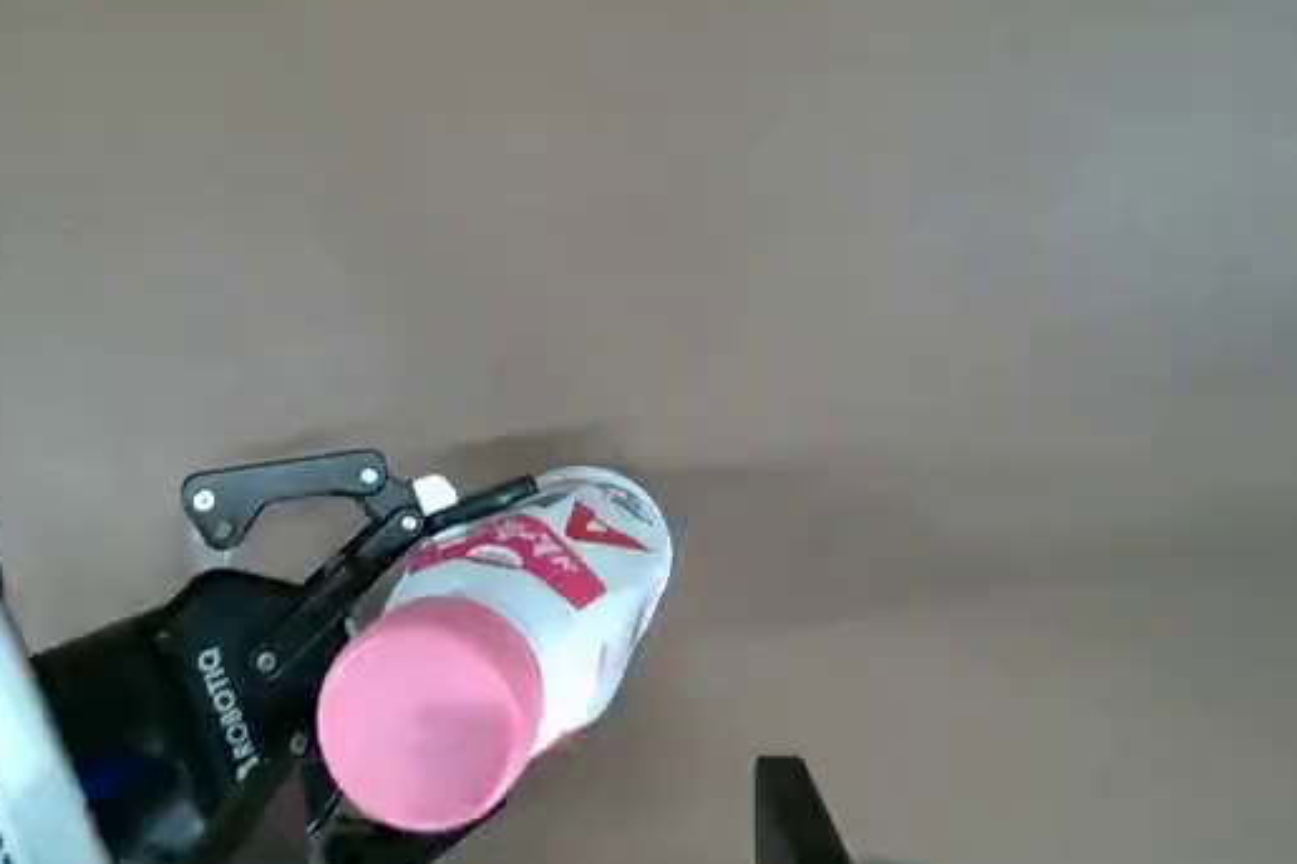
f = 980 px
**Question:** What's the grasp width for the pink cap @ (431,699)? Measure in inches.
**Answer:** ~1.6 inches.

